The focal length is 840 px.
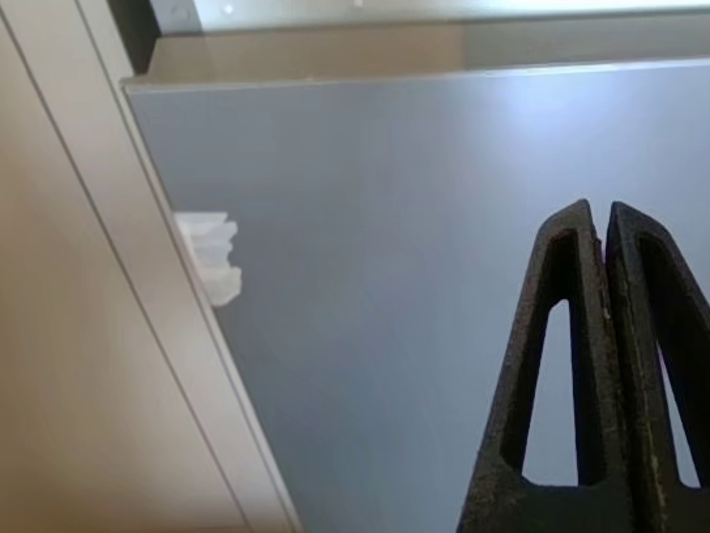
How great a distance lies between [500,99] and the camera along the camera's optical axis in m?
0.531

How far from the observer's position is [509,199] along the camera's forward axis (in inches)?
23.13

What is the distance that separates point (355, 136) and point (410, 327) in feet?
0.631

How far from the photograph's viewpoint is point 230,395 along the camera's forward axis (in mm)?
916

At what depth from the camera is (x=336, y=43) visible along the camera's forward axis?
560 millimetres

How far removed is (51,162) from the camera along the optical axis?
713mm

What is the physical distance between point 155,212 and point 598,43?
1.295 ft

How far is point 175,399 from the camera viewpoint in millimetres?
928

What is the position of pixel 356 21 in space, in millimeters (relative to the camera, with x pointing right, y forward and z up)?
(2, 574, 164)

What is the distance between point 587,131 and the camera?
541 mm

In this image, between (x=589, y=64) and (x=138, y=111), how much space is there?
28.2 cm

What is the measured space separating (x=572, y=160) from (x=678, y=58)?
0.323 ft

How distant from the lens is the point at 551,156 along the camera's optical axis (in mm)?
558

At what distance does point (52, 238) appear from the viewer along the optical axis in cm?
77.2

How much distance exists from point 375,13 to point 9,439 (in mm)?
664

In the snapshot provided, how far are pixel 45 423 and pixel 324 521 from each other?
30.8cm

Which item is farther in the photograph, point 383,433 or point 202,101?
point 383,433

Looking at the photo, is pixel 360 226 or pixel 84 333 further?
pixel 84 333

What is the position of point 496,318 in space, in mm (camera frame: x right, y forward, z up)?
(113, 673, -41)

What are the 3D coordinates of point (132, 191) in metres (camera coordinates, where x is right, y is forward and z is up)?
(-0.174, 0.728, 0.061)

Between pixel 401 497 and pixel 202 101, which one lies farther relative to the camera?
pixel 401 497
